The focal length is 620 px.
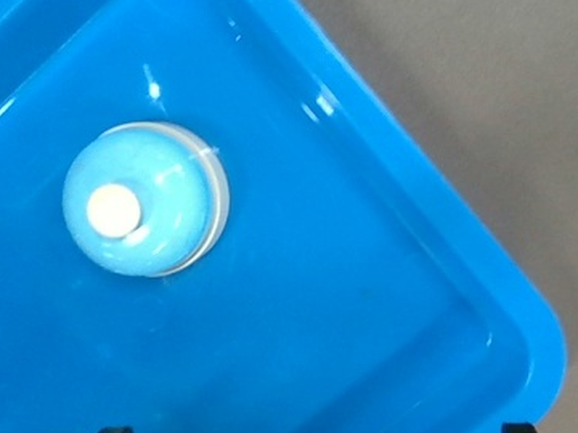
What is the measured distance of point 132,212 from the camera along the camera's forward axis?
233 millimetres

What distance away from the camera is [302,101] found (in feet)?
0.846

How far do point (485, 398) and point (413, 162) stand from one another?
4.01 inches

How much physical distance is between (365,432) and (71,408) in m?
0.135

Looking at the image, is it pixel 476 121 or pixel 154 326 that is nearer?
pixel 476 121

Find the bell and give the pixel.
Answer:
(142,202)

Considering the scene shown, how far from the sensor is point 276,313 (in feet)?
0.900

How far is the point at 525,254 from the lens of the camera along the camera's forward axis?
0.256 metres

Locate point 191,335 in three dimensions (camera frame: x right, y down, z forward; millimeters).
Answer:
(-42, 53, 282)

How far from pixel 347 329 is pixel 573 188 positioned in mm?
114

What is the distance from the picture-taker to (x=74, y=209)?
0.243 meters

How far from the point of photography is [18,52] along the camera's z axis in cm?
26.0

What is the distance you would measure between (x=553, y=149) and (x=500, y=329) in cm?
7.8

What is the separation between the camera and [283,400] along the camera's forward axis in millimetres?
280

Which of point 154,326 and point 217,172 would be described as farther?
point 154,326

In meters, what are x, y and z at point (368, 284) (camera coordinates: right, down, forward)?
(0.035, 0.029, 0.266)

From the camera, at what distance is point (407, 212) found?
248 millimetres
